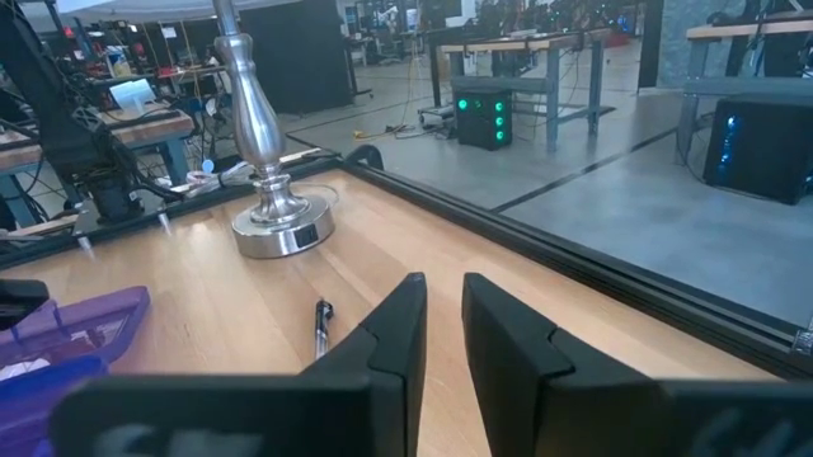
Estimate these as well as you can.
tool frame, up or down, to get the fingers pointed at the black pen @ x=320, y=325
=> down
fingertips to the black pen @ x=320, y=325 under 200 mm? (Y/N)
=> N
